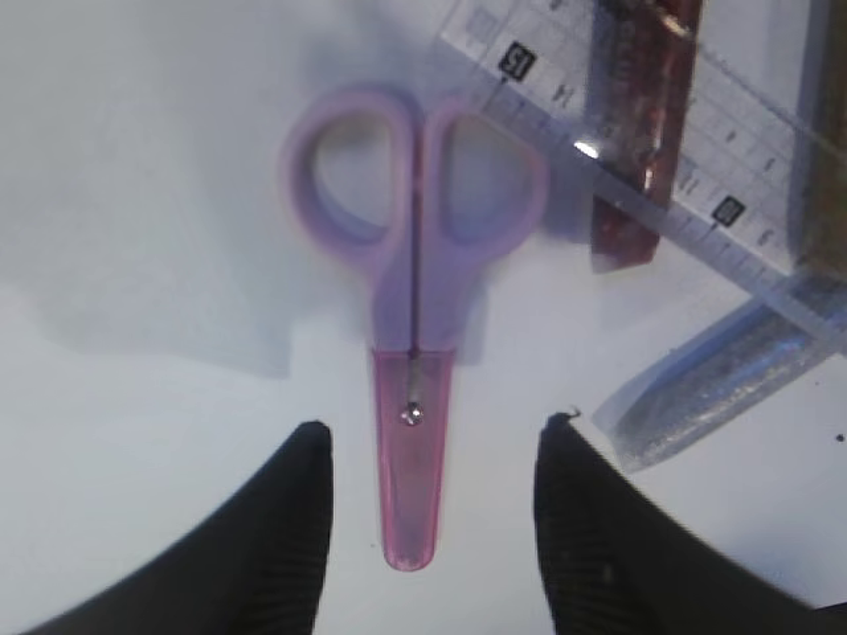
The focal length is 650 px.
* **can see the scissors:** yes
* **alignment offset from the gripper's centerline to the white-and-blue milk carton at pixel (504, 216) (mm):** white-and-blue milk carton not found
